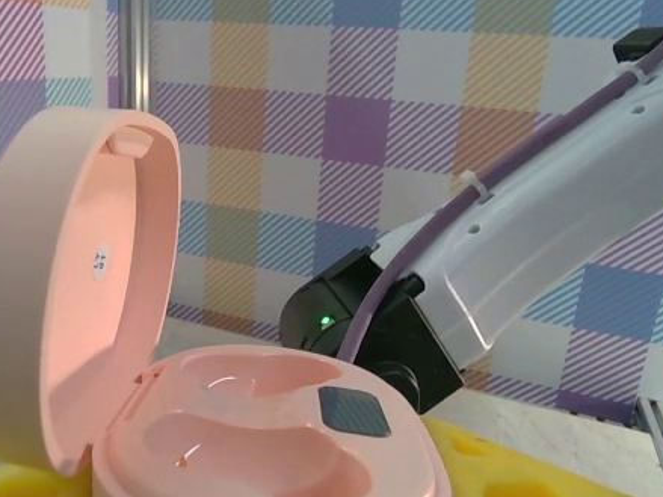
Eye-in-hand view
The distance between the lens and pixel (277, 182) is 854mm.
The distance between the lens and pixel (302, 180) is 843mm.
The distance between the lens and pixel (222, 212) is 892mm.
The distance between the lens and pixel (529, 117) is 743mm.
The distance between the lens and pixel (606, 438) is 694mm.
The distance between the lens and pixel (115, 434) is 68mm.
